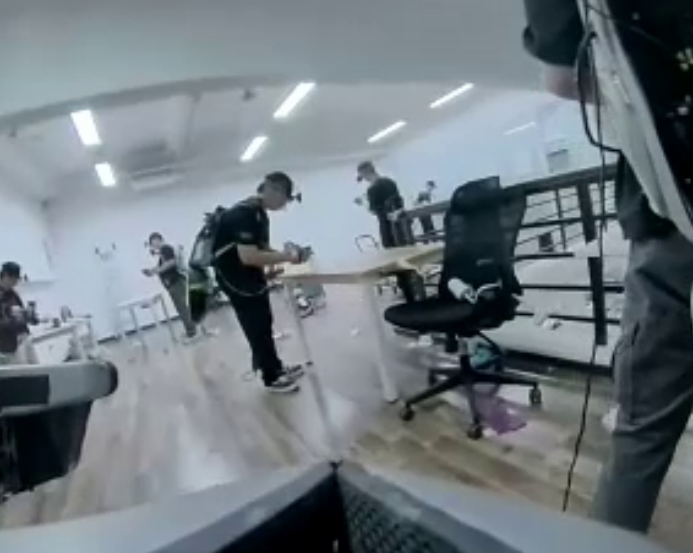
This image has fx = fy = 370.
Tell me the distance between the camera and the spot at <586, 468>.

1.09 meters

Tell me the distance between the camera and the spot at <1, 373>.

0.18 meters

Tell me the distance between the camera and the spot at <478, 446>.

1.41 meters

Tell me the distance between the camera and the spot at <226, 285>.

2.36 meters

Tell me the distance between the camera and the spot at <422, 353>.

2.56 meters

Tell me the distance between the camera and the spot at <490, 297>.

1.57 meters

